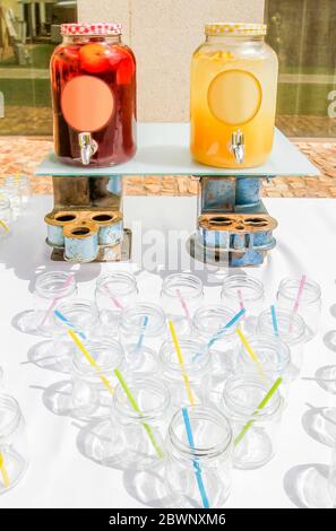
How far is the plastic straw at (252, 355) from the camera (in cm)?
85.1
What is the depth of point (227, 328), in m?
0.946
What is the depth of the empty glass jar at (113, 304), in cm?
108.9
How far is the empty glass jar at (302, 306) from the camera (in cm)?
104.2
